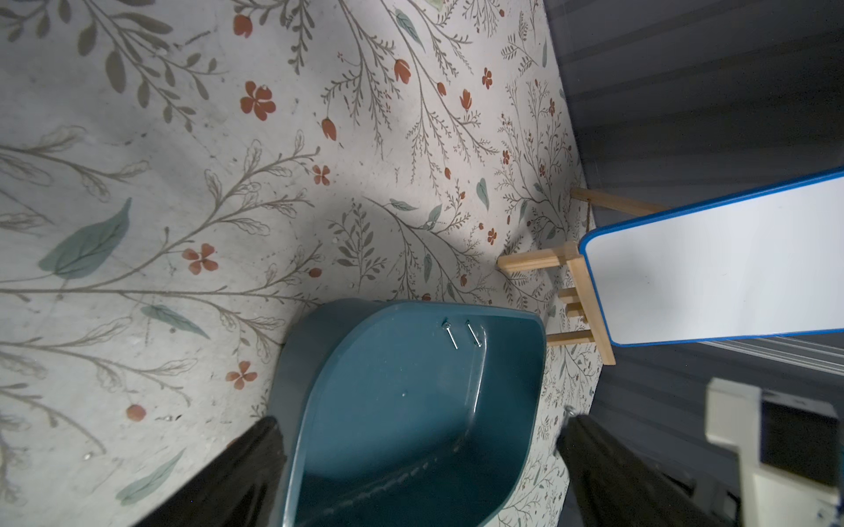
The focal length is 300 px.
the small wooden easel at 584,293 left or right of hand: right
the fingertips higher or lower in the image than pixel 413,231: lower
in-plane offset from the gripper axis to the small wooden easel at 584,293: right: 16.6 centimeters, then down: 7.3 centimeters
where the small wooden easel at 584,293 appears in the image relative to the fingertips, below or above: above
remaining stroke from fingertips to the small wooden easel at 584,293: 19.1 centimeters
